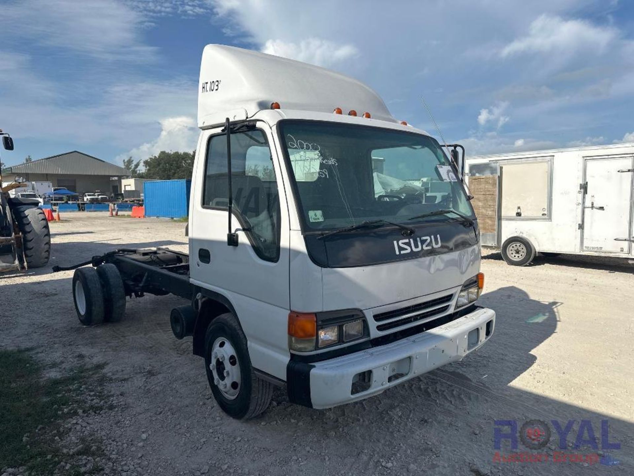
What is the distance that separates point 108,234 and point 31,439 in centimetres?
1654

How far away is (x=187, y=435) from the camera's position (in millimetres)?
3631

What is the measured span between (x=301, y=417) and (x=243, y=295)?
1.18 meters

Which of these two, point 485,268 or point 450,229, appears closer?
point 450,229

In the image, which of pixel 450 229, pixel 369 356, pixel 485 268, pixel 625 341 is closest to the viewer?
pixel 369 356

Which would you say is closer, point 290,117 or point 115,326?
point 290,117

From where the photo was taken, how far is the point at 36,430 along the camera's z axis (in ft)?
12.2

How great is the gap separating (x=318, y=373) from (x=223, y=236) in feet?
4.70

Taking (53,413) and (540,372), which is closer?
(53,413)

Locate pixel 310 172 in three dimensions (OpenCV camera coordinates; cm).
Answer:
(-5, -48, 336)

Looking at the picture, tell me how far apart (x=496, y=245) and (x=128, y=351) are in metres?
8.93

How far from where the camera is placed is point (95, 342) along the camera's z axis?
19.0 ft

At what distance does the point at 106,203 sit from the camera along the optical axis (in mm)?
41438

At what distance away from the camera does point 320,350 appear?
10.1ft

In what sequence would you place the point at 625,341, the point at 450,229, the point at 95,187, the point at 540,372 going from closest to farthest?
the point at 450,229, the point at 540,372, the point at 625,341, the point at 95,187

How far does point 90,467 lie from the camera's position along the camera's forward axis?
3223 millimetres

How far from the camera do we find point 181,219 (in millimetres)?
27438

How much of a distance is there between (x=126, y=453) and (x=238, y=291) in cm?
143

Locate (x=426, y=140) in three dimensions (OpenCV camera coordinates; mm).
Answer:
(1057, -936, 4434)

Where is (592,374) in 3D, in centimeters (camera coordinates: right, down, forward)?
(280, 139, 469)

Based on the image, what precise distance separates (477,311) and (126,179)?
67.3m

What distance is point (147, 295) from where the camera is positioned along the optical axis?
328 inches

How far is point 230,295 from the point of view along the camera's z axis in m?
3.68
